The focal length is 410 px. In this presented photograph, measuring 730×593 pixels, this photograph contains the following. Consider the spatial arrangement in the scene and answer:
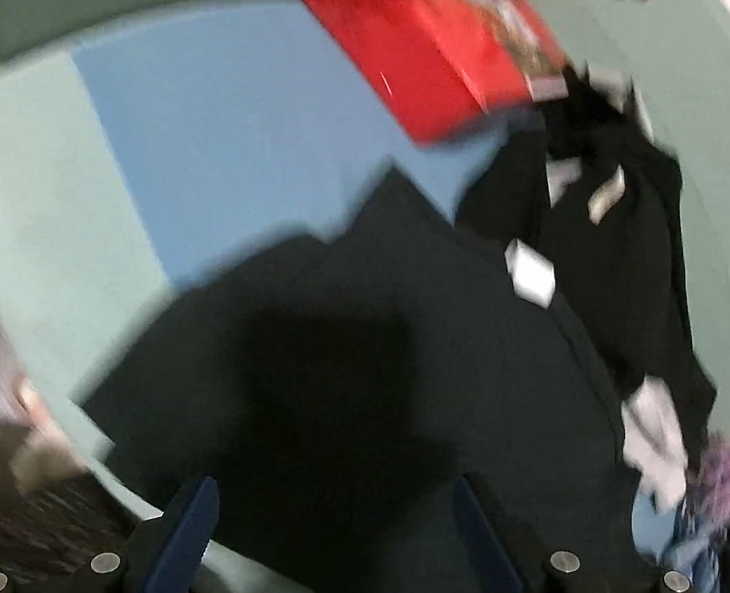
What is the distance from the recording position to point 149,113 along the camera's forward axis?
19.5 centimetres

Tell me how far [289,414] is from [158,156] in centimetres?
15.1

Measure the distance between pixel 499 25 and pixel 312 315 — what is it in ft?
1.065

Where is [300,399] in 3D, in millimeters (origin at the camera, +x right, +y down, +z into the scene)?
(-31, 48, 190)

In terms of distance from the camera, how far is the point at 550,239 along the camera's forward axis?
299 millimetres

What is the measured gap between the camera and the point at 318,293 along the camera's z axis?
21.1 cm

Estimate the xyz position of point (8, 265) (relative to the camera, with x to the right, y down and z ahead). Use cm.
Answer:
(-15.7, -2.2, 13.4)

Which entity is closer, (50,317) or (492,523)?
(492,523)

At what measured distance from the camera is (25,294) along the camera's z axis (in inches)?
5.38

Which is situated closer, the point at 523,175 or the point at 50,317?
the point at 50,317

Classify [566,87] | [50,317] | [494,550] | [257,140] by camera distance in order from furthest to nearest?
[566,87], [257,140], [50,317], [494,550]

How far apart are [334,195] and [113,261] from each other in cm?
13.3

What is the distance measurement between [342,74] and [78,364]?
0.260 metres

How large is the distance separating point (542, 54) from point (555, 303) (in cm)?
28.7

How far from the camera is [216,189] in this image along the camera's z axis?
0.206 m

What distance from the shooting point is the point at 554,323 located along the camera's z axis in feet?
0.842

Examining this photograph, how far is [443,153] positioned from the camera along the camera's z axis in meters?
0.313

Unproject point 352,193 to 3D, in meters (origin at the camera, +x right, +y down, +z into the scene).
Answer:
(-0.007, -0.065, 0.254)

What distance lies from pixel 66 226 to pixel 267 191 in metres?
0.109

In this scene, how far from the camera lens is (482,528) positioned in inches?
3.34

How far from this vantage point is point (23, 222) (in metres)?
0.143

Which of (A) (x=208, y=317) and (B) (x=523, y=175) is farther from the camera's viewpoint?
(B) (x=523, y=175)

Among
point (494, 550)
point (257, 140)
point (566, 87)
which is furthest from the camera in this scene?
point (566, 87)
